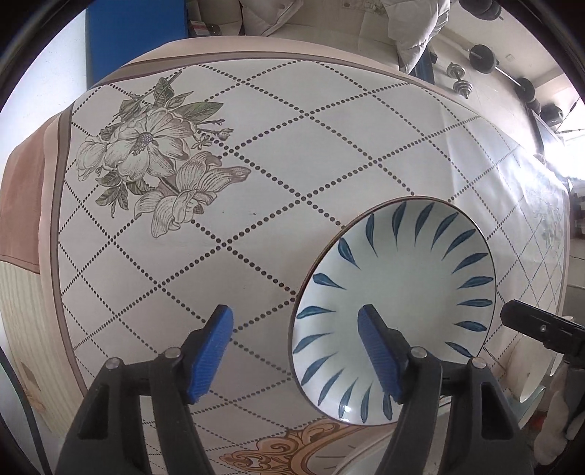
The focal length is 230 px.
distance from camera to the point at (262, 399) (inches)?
around 6.1in
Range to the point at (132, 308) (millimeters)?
around 145mm
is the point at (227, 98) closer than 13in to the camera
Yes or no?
yes
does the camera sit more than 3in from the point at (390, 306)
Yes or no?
yes
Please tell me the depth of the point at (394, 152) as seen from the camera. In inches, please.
around 6.0in
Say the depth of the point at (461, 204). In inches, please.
around 6.2in
